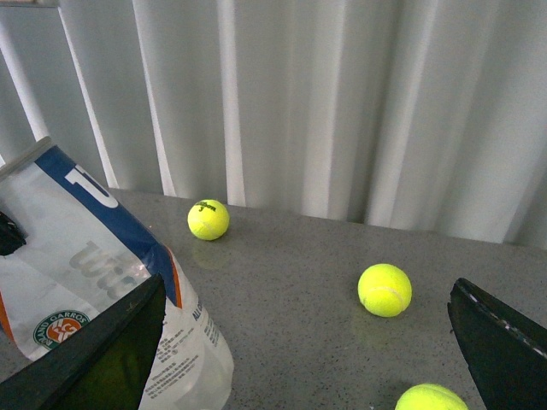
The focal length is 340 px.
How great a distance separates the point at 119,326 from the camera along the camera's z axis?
7.6 cm

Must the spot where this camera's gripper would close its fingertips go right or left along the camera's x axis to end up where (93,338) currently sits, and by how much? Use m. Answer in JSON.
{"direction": "left", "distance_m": 0.046}

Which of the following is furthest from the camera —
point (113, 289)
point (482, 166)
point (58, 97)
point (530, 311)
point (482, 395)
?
point (58, 97)

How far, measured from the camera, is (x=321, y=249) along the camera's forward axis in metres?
0.581

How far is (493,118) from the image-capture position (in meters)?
0.524

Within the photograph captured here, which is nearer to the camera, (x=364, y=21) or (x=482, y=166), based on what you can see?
(x=364, y=21)

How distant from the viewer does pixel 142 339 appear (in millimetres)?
86

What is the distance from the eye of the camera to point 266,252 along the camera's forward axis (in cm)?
57.2

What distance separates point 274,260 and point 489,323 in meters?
0.476

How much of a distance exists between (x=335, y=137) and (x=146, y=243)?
1.433 feet

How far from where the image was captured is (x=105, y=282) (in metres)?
0.187

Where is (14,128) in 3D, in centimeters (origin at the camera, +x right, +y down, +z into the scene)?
(-57.1, -17.8, 74.0)

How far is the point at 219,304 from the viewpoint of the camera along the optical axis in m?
0.471

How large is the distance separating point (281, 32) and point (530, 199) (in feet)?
1.650

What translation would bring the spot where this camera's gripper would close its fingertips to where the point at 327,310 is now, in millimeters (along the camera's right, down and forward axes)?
(65, 116, 364)

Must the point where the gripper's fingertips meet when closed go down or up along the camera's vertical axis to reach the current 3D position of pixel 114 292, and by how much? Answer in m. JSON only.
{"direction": "down", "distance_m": 0.024}

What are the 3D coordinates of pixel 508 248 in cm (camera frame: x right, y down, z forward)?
(41.8, 6.9, 60.0)

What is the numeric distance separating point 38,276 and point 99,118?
0.551 meters

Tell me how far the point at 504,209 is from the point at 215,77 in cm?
54.6

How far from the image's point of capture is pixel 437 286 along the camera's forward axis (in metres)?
0.510

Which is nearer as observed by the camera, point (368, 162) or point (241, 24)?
point (241, 24)

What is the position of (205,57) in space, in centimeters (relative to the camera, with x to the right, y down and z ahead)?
(-11.7, -26.0, 58.1)

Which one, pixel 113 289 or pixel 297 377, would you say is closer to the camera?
pixel 113 289

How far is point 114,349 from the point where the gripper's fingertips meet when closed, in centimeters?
5.1

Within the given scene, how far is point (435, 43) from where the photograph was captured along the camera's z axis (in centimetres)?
46.9

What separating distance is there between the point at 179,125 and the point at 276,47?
229 mm

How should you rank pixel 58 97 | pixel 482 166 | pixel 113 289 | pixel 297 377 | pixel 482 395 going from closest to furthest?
pixel 482 395
pixel 113 289
pixel 297 377
pixel 482 166
pixel 58 97
